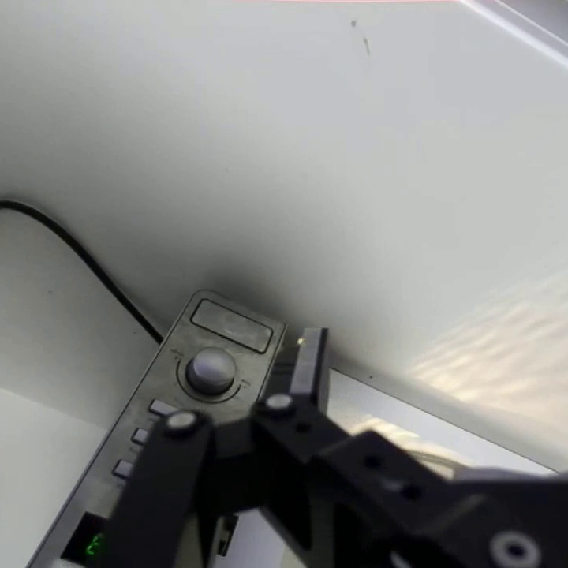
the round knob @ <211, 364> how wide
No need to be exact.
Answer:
roughly 0.03 metres
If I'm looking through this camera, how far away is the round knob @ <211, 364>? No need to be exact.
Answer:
The depth is 0.37 metres.
